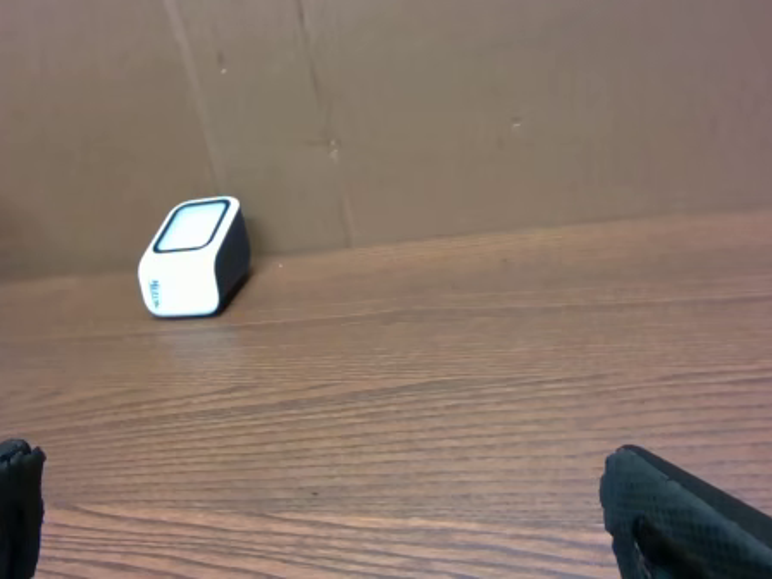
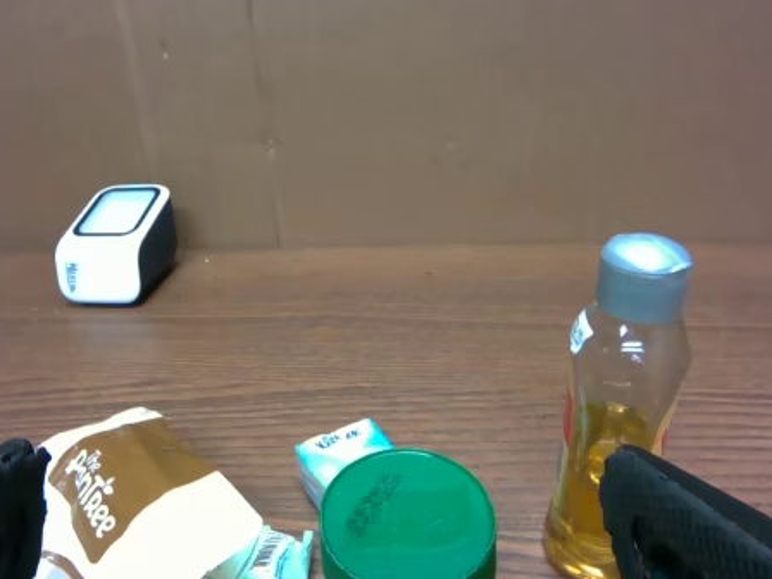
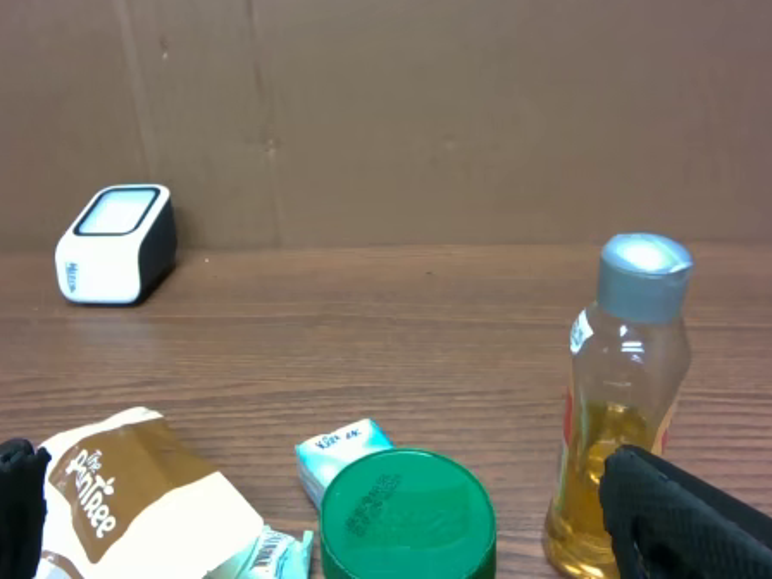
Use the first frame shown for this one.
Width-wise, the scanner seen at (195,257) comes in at 11 cm.
